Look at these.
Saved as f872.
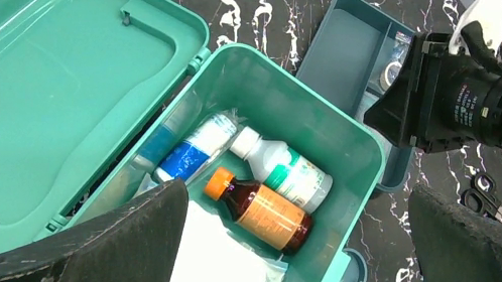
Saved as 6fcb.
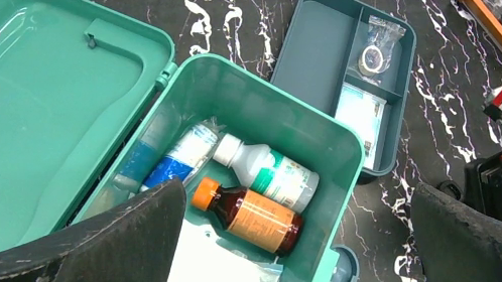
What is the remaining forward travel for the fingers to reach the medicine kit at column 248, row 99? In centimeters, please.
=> 16.0 cm forward.
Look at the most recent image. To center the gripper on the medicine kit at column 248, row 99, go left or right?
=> Pretty sure it's left.
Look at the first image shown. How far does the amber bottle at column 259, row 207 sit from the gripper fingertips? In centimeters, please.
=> Looks like 20.3 cm.
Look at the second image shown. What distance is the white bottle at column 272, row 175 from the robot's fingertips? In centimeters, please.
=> Estimated at 21.8 cm.
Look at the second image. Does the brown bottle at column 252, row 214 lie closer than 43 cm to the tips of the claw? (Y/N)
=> Y
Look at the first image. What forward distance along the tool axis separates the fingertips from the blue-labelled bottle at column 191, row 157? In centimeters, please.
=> The blue-labelled bottle at column 191, row 157: 13.3 cm.
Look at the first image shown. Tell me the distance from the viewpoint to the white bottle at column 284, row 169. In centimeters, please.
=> About 36.4 cm.
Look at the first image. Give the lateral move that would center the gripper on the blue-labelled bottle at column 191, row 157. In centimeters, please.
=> Looks like 9.5 cm left.
